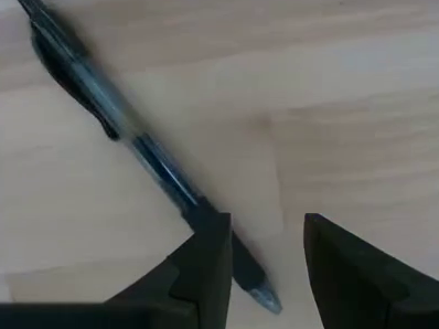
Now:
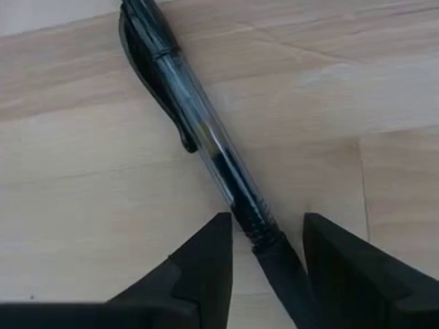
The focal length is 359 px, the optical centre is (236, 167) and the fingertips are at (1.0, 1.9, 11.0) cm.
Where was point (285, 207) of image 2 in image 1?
[207, 176]
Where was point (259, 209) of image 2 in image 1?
[184, 184]
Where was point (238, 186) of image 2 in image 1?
[163, 167]
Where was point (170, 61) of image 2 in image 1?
[82, 65]
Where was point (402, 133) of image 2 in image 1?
[308, 109]
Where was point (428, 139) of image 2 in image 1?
[331, 113]
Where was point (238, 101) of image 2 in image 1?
[155, 86]
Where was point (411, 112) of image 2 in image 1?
[313, 92]
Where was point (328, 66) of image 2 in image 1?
[237, 53]
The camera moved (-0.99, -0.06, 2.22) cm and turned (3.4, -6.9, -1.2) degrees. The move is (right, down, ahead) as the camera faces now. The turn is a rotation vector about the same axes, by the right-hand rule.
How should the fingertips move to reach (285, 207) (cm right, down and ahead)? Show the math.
Same point in image 1: (207, 176)
Lens distortion: small
Without the rotation = (207, 176) rotated by (-3.4, 6.9, 1.2) degrees = (250, 197)
Shift in x = 250 - 285 = -35 px
Pixels from centre = 250 - 236 = 14 px
Depth = (focal length * move right - pixels from centre * move ahead) / shift = (359 * (-0.99) - 14 * 2.22) / (-35) = (-355.41 - 31.08) / (-35) = -386.49 / (-35) = 11.0 cm
Right of the camera = (x - centre x) * depth / focal length = (285 - 236) * 11.0 / 359 = 1.5 cm
Down from the camera = (y - centre y) * depth / focal length = (207 - 167) * 11.0 / 359 = 1.2 cm
From the fingertips = (right, down, depth) - fingertips = (1.5, 1.2, 11.0) - (1.0, 1.9, 11.0) = (0.5, -0.7, 0.0) cm
Between the fingers? yes
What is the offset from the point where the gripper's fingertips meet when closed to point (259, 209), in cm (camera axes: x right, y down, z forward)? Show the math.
Same point in image 1: (184, 184)
Lens distortion: small
Without the rotation = (184, 184) rotated by (-3.4, 6.9, 1.2) degrees = (227, 205)
Shift in x = 227 - 259 = -32 px
Pixels from centre = 227 - 236 = -9 px
Depth = (focal length * move right - pixels from centre * move ahead) / shift = (359 * (-0.99) - (-9) * 2.22) / (-32) = (-355.41 - (-19.98)) / (-32) = -335.43 / (-32) = 10.5 cm
Right of the camera = (x - centre x) * depth / focal length = (259 - 236) * 10.5 / 359 = 0.7 cm
Down from the camera = (y - centre y) * depth / focal length = (209 - 167) * 10.5 / 359 = 1.2 cm
From the fingertips = (right, down, depth) - fingertips = (0.7, 1.2, 10.5) - (1.0, 1.9, 11.0) = (-0.3, -0.7, -0.5) cm
Between the fingers? yes
